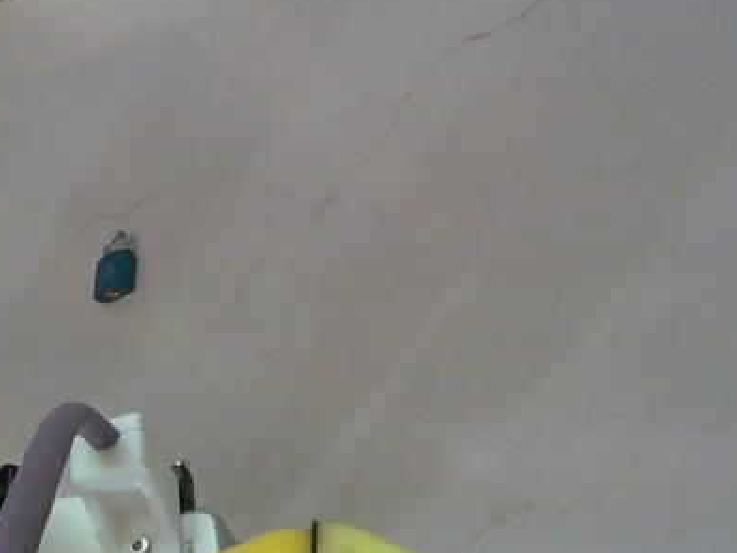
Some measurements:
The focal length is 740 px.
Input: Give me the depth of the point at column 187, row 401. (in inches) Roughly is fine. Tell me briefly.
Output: Looks like 13 inches.
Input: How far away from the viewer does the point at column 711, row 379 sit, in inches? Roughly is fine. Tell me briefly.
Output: Maybe 9 inches.
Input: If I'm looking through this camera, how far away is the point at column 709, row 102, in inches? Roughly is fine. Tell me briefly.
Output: It's roughly 11 inches from the lens.
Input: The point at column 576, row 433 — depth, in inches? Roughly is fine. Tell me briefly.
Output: Roughly 9 inches from the viewpoint.
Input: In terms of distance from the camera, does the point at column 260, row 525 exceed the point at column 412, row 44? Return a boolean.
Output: false
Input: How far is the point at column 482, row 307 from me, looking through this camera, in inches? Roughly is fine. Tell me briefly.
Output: I'd estimate 11 inches.
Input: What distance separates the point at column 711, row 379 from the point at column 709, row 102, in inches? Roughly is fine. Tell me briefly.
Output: The distance is about 4 inches.
